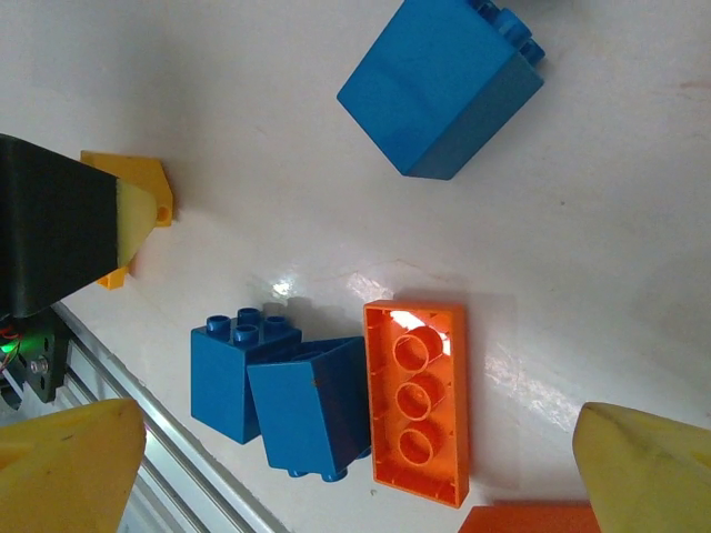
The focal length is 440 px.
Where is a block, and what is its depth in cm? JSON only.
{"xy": [309, 393], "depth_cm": 14.1}
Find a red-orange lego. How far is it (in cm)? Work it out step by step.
Location: (416, 339)
Edge pixels: (415, 302), (419, 495)
Size in pixels = √((419 - 415)² + (495 - 302)²) = 193 px
Actual size ≈ 6.4 cm
Depth = focal length · actual size / size in pixels = 440 · 6.4 / 193 = 14.6 cm
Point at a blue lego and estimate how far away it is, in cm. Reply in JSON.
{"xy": [448, 72], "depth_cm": 10.3}
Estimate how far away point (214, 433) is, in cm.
22.5
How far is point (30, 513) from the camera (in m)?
0.064
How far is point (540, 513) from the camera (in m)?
0.128
